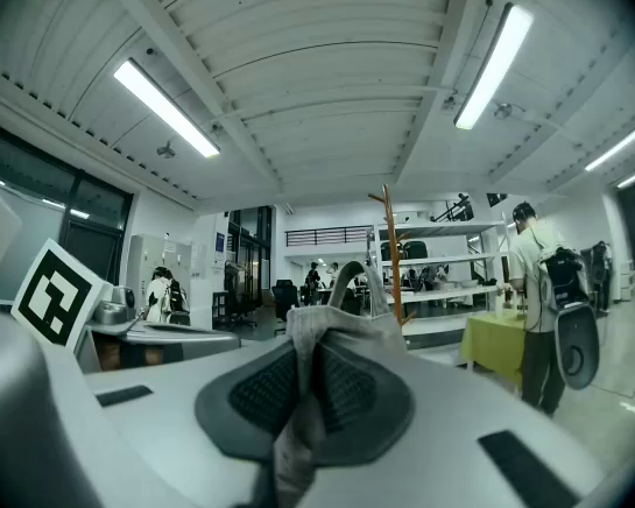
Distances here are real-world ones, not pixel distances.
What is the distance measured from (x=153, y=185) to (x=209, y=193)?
0.96 metres

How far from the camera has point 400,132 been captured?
1.66 meters

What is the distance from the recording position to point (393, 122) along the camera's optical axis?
1531 mm

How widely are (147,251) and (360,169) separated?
122.10 inches

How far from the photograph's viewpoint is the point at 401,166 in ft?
6.92

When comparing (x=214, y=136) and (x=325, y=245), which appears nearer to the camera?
(x=214, y=136)

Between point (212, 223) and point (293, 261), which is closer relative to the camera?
point (212, 223)

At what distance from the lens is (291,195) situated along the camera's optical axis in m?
2.68

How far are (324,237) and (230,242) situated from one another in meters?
2.77

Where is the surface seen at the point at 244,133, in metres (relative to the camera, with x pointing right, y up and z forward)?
(-0.746, 1.243, 1.518)

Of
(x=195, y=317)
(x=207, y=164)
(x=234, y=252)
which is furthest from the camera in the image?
(x=234, y=252)

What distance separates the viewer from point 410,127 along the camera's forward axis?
1571mm

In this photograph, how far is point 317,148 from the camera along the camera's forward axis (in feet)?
6.38

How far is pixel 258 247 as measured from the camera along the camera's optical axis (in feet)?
16.14

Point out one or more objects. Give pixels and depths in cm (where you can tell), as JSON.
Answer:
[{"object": "thin pole", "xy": [393, 255], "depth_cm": 77.3}, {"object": "cloth", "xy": [337, 326]}]

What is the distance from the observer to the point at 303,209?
220.13 inches

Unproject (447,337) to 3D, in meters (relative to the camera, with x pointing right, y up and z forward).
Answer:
(2.032, -1.293, 2.267)

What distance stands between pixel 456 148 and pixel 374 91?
1446 millimetres
